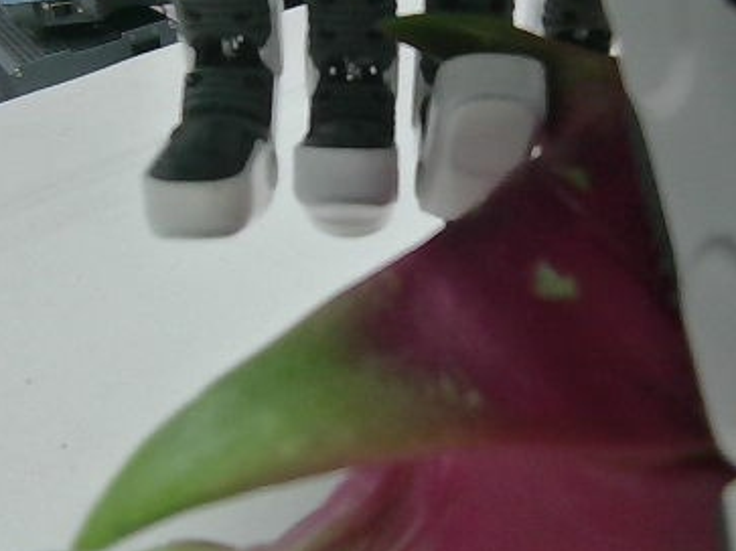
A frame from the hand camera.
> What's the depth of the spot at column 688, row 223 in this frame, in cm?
Estimated at 8.0 cm.
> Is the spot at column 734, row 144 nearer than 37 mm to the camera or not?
No
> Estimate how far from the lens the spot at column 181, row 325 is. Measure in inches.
Approximately 12.3 in.
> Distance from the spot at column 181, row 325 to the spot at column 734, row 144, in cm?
About 25.6 cm, straight-line.
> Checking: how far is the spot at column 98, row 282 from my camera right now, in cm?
34.1 cm, roughly.
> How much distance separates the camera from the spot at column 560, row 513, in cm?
Roughly 12.3 cm.
